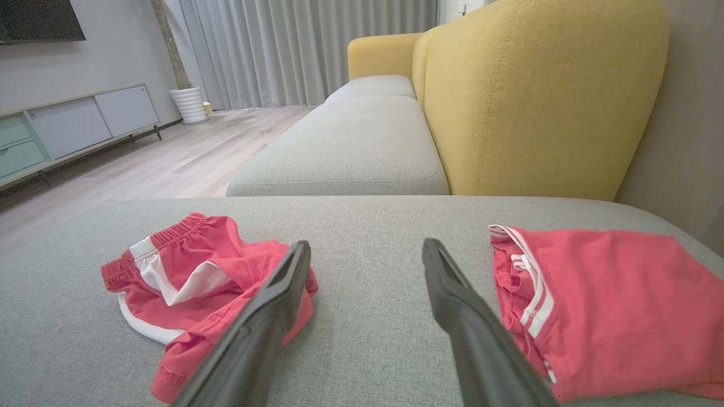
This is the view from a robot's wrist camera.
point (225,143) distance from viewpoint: 233.2 centimeters
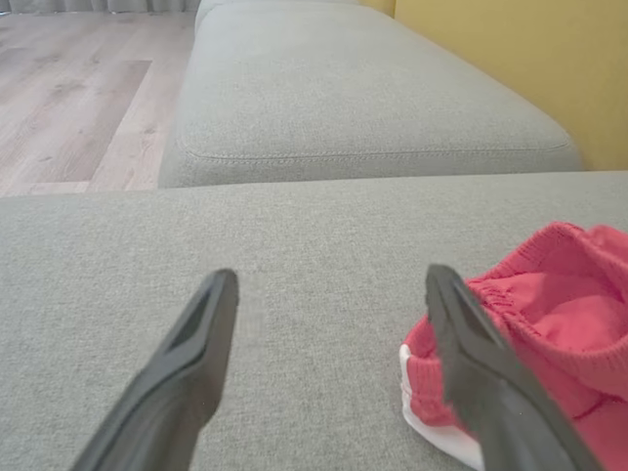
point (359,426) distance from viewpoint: 20.6 centimeters
